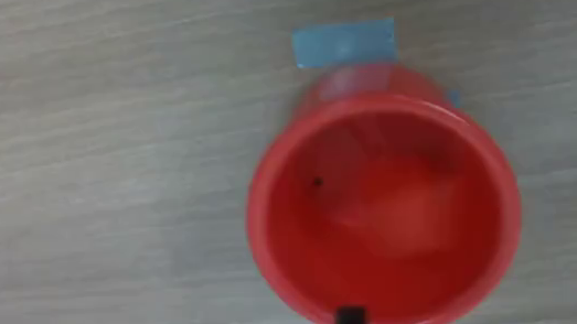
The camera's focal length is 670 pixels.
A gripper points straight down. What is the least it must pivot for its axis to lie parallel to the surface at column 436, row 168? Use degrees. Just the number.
50
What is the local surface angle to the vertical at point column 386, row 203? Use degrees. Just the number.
56
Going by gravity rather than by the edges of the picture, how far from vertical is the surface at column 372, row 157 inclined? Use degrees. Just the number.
80
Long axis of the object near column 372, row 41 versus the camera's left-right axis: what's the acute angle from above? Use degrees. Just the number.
7
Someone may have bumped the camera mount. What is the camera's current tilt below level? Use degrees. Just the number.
65
